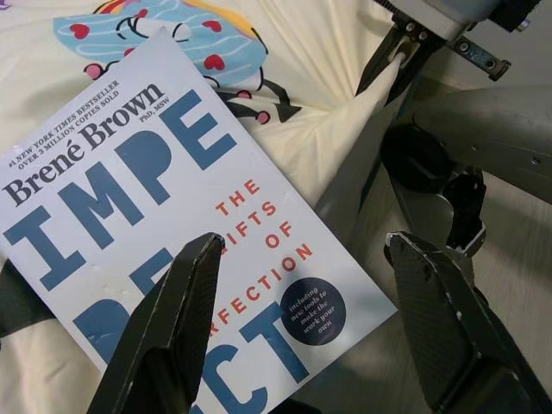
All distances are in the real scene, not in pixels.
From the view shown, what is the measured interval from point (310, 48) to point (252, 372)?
9.61 inches

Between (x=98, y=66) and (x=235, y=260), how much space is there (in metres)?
0.183

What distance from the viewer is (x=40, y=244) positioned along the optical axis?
196mm

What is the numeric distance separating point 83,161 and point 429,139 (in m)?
0.322

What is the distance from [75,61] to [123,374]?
278mm

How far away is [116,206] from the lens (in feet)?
0.658

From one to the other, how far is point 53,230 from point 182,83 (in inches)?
4.40

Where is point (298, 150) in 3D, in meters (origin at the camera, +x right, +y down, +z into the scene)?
(0.014, -0.048, 0.261)

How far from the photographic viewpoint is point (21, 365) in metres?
0.178

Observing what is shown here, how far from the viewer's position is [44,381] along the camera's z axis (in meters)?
0.179

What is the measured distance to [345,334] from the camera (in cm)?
19.8

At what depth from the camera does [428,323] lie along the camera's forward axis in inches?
3.31

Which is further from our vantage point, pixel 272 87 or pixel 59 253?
pixel 272 87

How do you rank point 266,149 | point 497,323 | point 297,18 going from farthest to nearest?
point 297,18
point 266,149
point 497,323

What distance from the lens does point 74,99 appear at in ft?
0.697

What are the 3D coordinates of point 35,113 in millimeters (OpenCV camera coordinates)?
(-166, -70, 237)

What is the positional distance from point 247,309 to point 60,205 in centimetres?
12.3

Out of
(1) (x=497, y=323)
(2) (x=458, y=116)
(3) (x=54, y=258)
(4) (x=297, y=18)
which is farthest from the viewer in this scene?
(2) (x=458, y=116)

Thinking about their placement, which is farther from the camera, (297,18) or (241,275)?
(297,18)

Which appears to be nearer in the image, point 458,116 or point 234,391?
point 234,391

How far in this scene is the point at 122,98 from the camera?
8.15 inches

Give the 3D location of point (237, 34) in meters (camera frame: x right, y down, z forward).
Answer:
(-0.035, -0.146, 0.281)

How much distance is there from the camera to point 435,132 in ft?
1.194
